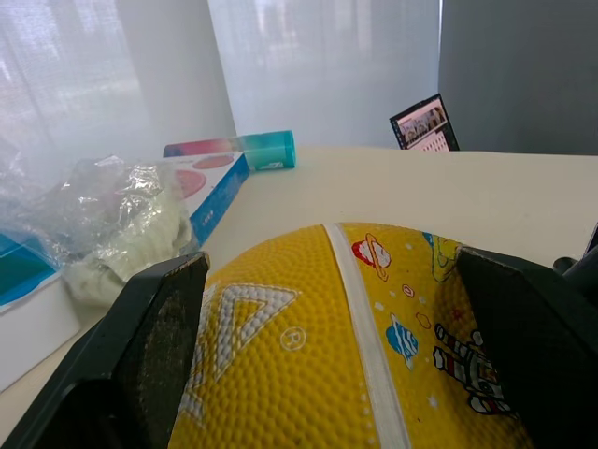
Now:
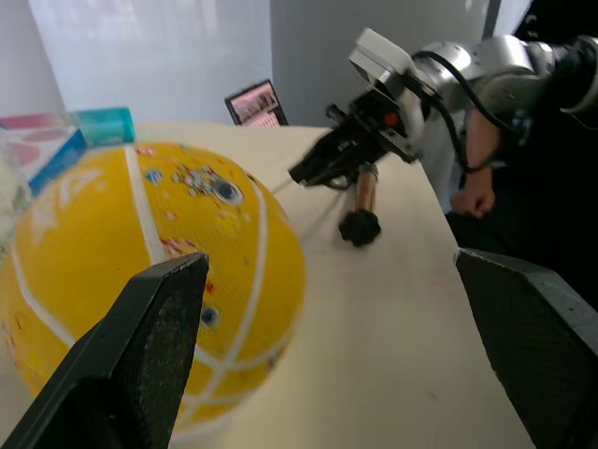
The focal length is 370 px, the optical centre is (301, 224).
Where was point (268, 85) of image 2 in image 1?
[438, 101]
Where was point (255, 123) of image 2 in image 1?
[421, 144]
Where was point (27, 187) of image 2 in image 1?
[188, 223]
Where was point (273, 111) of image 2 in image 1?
[441, 130]
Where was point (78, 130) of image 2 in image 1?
[243, 155]
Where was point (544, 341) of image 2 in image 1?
on the gripper
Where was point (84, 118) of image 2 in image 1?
[250, 142]
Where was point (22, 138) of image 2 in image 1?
[193, 165]
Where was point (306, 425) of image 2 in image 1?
out of view
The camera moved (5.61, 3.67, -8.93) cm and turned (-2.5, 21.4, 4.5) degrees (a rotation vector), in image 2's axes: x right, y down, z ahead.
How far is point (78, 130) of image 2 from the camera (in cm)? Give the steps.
Same point in image 1: (243, 155)
Lens distortion: small
With the camera's turn undone = (243, 155) rotated by (2.5, -21.4, -4.5) degrees = (76, 138)
Shift in y = 138 − 130 = 8 px, too small to triangulate
Depth by eye ≈ 57.3 cm
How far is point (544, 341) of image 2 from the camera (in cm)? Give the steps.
Same point in image 1: it moves with the camera, so can't triangulate
Depth by eye ≈ 6.8 cm
